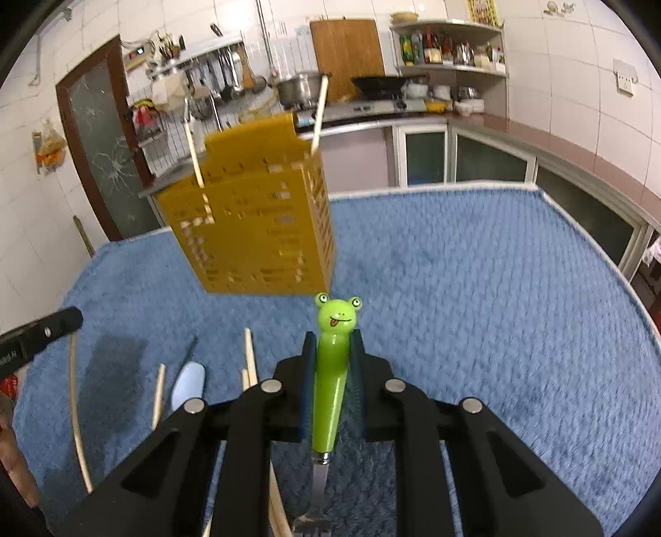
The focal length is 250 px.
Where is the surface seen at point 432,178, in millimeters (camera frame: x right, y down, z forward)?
(541, -498, 1221)

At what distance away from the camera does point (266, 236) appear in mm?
212

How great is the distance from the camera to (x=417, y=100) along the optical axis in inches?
39.90

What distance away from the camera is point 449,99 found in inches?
49.74

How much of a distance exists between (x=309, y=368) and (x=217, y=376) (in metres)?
0.14

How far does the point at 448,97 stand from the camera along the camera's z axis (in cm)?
126.6

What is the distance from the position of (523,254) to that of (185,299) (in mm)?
416

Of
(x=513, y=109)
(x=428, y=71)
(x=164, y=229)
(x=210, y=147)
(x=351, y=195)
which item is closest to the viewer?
(x=210, y=147)

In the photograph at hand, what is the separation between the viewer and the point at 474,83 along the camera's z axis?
117.6 centimetres

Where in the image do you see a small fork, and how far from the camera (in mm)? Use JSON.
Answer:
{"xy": [331, 393], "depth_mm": 111}

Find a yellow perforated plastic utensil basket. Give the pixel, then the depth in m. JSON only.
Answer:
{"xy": [256, 231], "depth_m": 0.209}

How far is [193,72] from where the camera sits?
3.187 ft

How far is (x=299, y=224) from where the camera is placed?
20.0 cm

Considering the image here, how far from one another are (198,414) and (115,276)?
0.47 metres

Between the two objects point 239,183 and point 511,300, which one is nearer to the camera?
point 239,183

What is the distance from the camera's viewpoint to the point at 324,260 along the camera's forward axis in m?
0.24

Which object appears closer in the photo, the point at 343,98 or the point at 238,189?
the point at 238,189

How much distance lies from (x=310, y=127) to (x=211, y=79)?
768mm

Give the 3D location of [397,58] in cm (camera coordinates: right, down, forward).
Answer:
(44.0, -142.0, 121.0)

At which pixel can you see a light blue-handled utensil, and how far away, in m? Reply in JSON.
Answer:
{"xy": [188, 384], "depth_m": 0.178}
